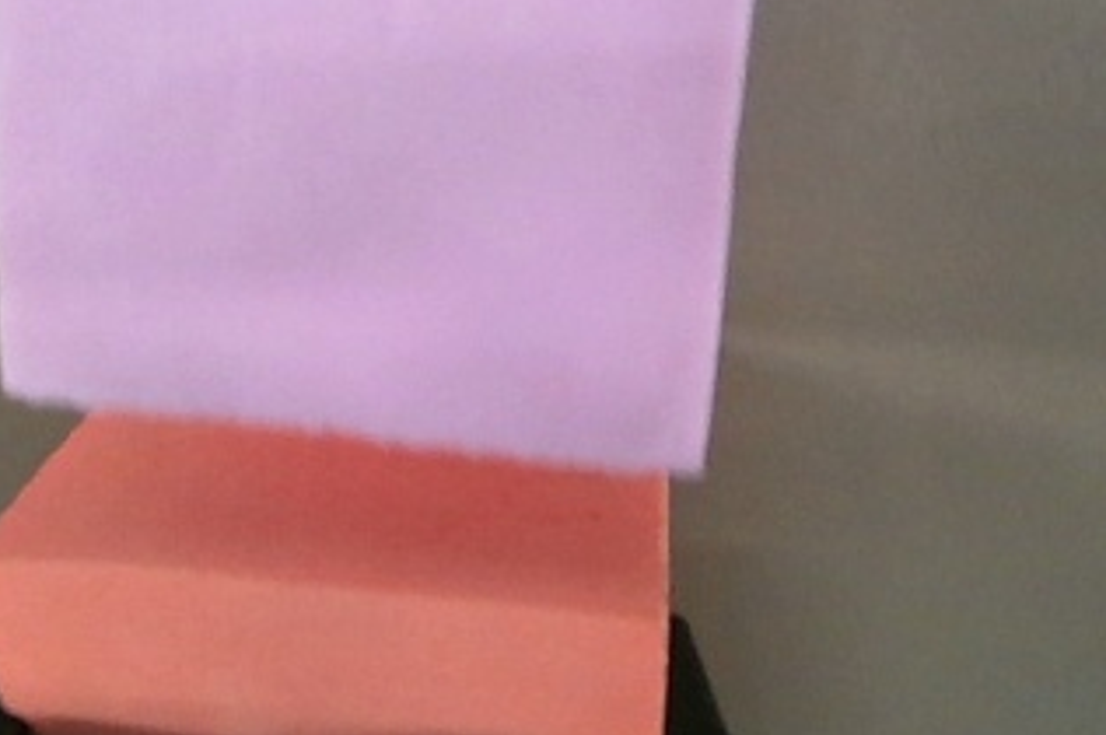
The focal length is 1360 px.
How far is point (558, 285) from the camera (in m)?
0.107
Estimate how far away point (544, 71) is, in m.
0.102
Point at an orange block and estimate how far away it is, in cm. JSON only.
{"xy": [327, 694], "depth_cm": 12.2}
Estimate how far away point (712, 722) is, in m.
0.131
